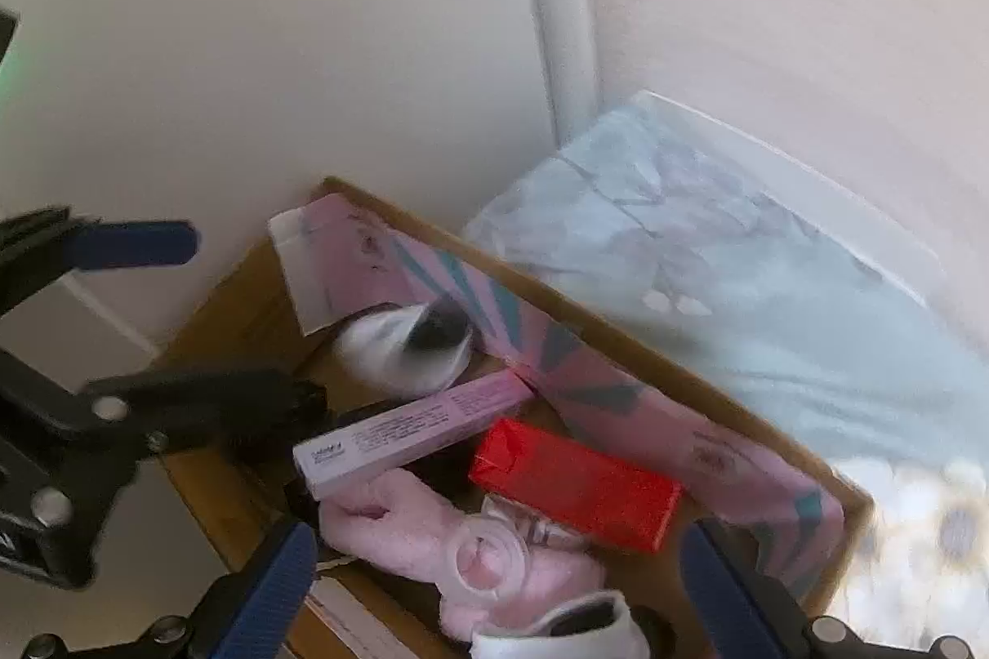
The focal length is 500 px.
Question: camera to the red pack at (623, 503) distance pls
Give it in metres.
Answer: 0.189 metres

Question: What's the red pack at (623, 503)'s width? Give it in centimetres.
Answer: 3.2 centimetres

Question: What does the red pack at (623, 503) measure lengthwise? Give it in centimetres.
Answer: 8.3 centimetres

